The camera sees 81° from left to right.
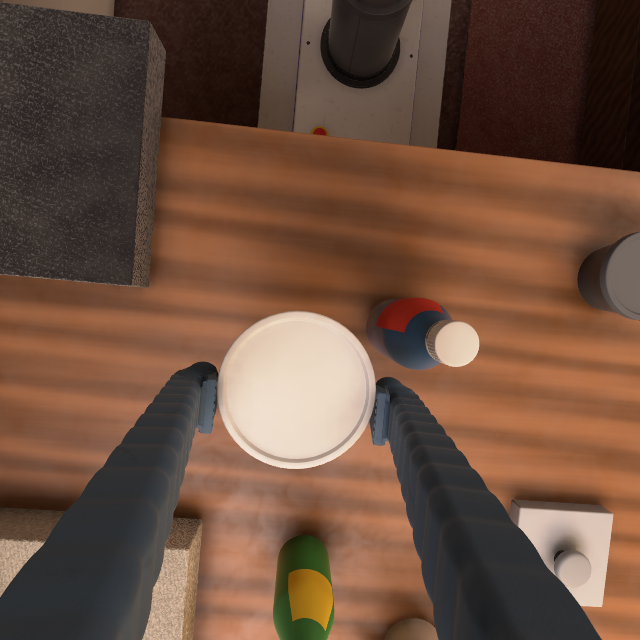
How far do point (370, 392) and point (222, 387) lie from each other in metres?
0.106

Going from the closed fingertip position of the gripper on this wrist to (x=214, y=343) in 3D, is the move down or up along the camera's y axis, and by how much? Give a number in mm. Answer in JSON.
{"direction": "up", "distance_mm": 37}

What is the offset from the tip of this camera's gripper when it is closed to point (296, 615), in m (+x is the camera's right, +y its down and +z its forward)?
(-0.002, 0.201, 0.041)

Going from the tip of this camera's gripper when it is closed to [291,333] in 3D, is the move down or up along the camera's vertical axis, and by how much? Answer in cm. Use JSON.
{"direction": "up", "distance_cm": 5.4}

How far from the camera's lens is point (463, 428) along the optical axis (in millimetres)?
447

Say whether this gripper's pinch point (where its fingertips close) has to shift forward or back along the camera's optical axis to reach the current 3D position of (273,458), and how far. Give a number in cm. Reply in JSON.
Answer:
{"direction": "back", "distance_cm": 2.6}

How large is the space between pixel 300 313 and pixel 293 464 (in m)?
0.109

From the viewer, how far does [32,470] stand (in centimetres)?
42.4

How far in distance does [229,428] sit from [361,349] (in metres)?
0.109

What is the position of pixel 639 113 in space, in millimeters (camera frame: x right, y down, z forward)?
(809, -523, 952)

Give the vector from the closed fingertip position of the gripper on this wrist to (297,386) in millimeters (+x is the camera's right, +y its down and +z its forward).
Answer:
(3, -16, -25)

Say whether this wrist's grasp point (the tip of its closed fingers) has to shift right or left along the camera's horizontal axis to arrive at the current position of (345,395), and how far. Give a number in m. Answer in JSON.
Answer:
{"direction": "right", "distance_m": 0.038}

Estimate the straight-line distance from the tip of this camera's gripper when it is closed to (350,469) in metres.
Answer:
0.193

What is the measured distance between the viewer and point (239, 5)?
1.137 meters

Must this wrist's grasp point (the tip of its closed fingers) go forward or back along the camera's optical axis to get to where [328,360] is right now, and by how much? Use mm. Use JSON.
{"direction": "back", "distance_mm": 24}

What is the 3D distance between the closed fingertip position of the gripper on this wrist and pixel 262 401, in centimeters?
3.4

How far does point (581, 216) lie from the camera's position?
0.443 meters

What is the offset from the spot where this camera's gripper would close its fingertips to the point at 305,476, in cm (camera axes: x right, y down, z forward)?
(0.2, 11.9, 14.4)

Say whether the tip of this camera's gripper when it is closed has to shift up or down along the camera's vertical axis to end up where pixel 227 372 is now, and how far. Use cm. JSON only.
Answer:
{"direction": "up", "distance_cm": 2.6}

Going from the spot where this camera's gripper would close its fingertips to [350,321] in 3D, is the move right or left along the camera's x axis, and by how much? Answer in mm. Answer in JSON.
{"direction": "right", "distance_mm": 54}
